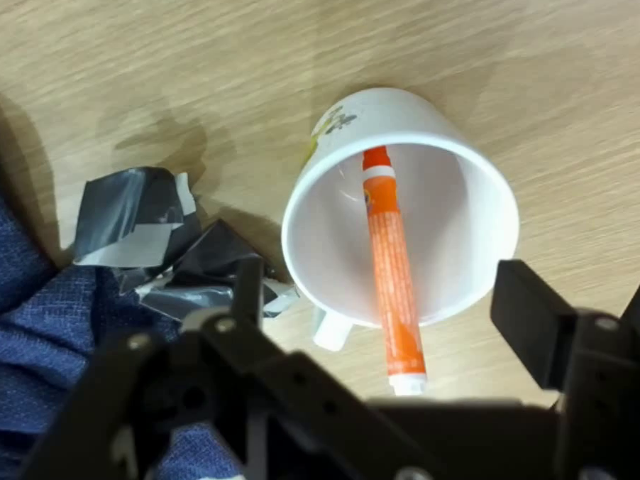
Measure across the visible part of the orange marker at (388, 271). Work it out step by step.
Physical size: about 1.6 cm
Edge pixels: (374, 273), (410, 268)
Size in the image = sqrt((410 - 374)^2 + (273 - 268)^2) = 36 px
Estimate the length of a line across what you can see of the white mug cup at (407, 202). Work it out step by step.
Physical size: about 8.6 cm
Edge pixels: (281, 242), (501, 174)
Size in the image = sqrt((501 - 281)^2 + (242 - 174)^2) = 230 px
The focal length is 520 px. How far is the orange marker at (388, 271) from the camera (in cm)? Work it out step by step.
Depth = focal length * physical size / size in the image = 520 * 1.6 / 36 = 23.1 cm
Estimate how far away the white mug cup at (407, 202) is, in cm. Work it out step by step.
Depth = focal length * physical size / size in the image = 520 * 8.6 / 230 = 19.4 cm
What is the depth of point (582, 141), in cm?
27.6
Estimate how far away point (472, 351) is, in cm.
36.1
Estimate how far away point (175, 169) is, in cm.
29.3
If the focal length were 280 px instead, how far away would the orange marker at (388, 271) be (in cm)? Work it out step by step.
Depth = focal length * physical size / size in the image = 280 * 1.6 / 36 = 12.4 cm
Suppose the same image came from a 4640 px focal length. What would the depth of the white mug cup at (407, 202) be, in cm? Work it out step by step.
Depth = focal length * physical size / size in the image = 4640 * 8.6 / 230 = 173.5 cm
